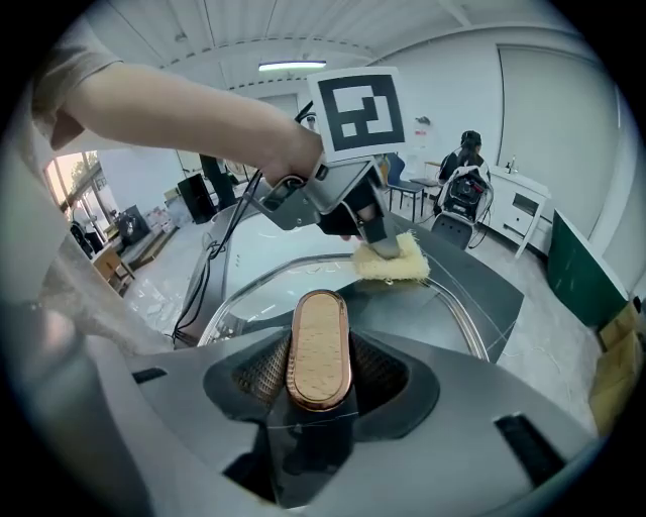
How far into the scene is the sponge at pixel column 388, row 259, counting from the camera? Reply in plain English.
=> The sponge at pixel column 388, row 259 sits 17.6 cm from the camera.
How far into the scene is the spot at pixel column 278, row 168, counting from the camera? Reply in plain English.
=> The spot at pixel column 278, row 168 sits 11.6 cm from the camera.
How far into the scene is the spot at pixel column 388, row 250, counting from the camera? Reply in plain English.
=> The spot at pixel column 388, row 250 sits 16.5 cm from the camera.
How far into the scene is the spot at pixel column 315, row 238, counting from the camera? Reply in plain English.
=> The spot at pixel column 315, row 238 sits 34.0 cm from the camera.
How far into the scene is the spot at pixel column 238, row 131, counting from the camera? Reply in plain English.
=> The spot at pixel column 238, row 131 sits 8.7 cm from the camera.
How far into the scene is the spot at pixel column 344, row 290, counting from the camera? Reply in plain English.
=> The spot at pixel column 344, row 290 sits 20.0 cm from the camera.
